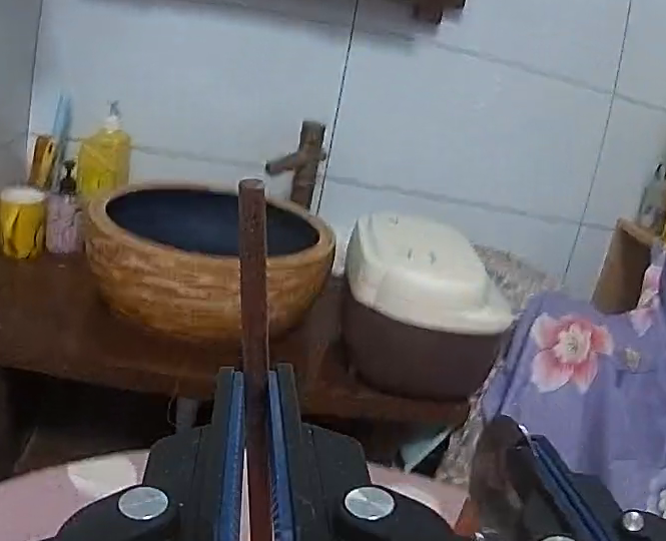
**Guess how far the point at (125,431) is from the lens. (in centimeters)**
Roughly 96.4 centimeters.

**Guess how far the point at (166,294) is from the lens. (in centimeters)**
Roughly 79.3 centimeters.

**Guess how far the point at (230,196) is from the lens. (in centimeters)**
Roughly 109.2 centimeters.

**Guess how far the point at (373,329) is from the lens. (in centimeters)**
Roughly 81.1 centimeters.

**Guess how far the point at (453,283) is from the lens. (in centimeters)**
Roughly 77.6 centimeters.

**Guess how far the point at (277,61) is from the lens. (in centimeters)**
Roughly 110.8 centimeters.

